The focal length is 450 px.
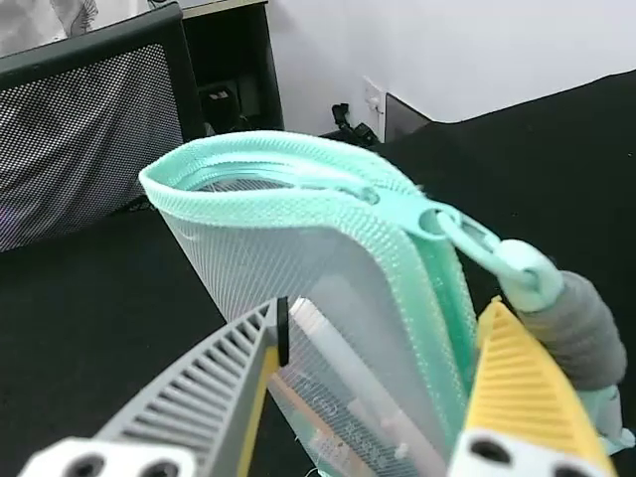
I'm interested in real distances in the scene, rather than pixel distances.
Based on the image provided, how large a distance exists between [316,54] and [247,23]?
13.17 inches

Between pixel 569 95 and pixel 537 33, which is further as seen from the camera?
pixel 537 33

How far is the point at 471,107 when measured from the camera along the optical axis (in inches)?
43.60

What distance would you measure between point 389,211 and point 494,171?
0.408 metres

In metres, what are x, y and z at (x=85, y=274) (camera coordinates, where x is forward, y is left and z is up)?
(0.471, 0.242, -0.038)

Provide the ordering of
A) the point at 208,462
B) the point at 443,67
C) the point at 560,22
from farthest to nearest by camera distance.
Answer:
1. the point at 443,67
2. the point at 560,22
3. the point at 208,462

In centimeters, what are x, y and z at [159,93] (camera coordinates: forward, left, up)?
(61.0, 21.4, 19.6)

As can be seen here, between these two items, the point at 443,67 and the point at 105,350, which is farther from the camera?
the point at 443,67

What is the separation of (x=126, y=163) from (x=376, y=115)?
1.066 metres

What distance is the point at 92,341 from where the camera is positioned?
0.396 metres

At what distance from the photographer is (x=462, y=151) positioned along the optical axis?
0.523 meters

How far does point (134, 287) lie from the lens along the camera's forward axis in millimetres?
440

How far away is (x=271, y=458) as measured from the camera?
28.9 centimetres

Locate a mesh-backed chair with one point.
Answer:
(90, 128)

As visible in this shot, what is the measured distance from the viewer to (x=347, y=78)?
1.661 m

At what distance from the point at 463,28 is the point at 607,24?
367 millimetres

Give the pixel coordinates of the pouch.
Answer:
(297, 238)

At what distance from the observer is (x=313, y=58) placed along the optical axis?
1.599 metres

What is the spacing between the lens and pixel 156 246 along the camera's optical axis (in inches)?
19.07
